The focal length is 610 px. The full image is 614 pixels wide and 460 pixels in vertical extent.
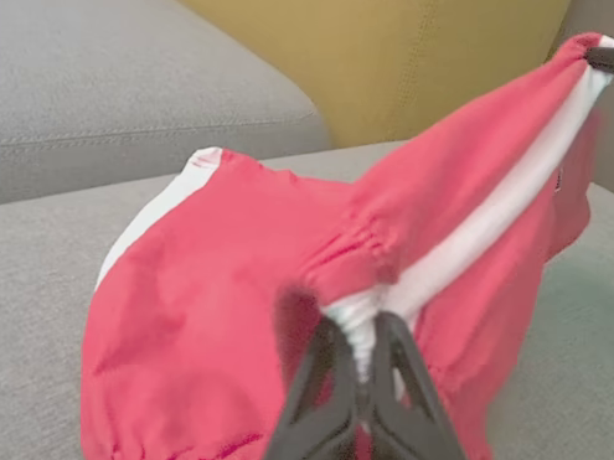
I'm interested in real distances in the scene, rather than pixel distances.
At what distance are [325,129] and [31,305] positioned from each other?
49.9 cm

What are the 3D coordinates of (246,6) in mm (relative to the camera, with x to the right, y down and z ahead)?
(-80, -302, 860)

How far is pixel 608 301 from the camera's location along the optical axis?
0.377m

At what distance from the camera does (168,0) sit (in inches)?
33.69

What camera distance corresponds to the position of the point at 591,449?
26.0 centimetres

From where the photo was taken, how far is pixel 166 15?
0.776m

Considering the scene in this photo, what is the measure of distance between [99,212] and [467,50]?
20.22 inches

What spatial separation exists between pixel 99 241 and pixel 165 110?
0.870ft

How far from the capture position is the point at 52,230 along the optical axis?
1.088 ft

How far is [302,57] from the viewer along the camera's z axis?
2.616 feet

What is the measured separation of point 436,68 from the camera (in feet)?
2.324

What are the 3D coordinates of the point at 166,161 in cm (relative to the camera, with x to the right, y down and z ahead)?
(-12.4, -6.0, 56.3)

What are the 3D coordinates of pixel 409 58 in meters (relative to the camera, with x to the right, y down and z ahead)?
(0.118, -0.194, 0.700)

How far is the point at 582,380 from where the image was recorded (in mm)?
303

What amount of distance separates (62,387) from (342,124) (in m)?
0.590

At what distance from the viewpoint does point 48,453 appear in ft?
0.675
